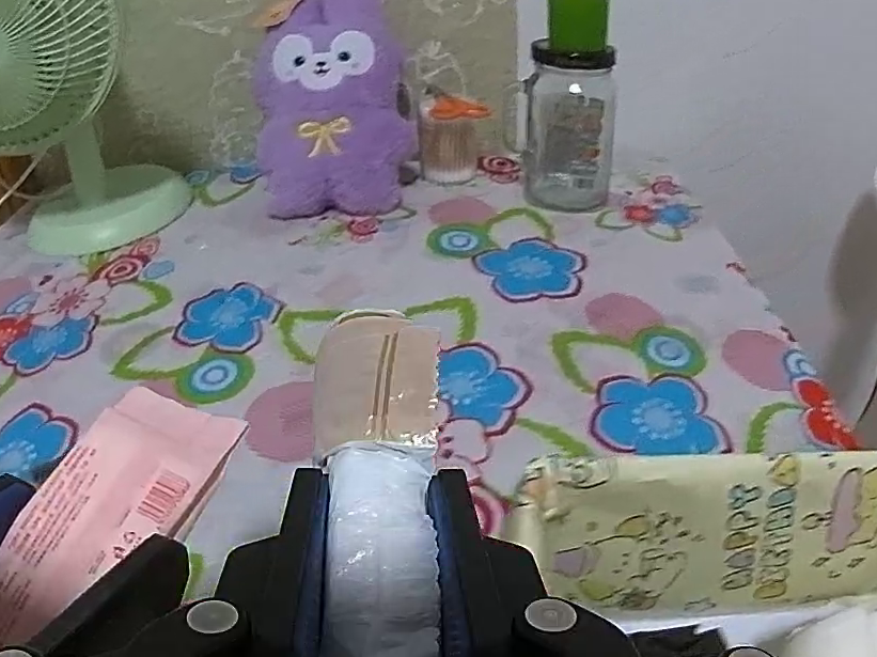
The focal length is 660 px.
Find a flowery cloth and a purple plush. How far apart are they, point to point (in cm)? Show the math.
Flowery cloth: at (615, 331), depth ~ 40.3 cm
Purple plush: at (337, 139), depth ~ 53.4 cm
Offset in the image plane ~ 24.5 cm
Depth offset = 53.4 - 40.3 = 13.1 cm
Total distance = sqrt(offset in the image plane**2 + depth offset**2) = sqrt(24.5**2 + 13.1**2) = 27.8 cm
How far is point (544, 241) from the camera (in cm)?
50.5
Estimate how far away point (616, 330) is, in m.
0.403
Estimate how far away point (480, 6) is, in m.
0.584
